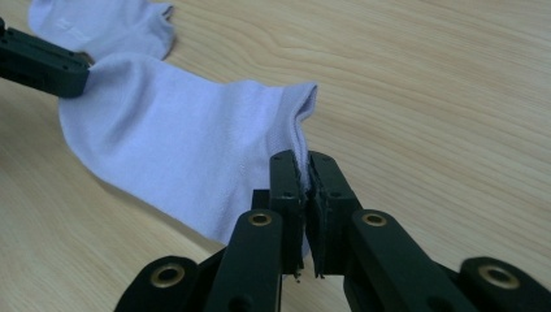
Ranking the surface at (111,95) and the surface at (461,226) by depth, the farther comes out as the surface at (111,95).
Comparing how far the surface at (241,131) and the surface at (147,66) are from the camera, the farther is the surface at (147,66).
The depth of the surface at (121,72) exceeds that of the surface at (328,281) by 4.3 cm.
From the viewpoint of this photo, the surface at (334,65) is 21.0 cm away.
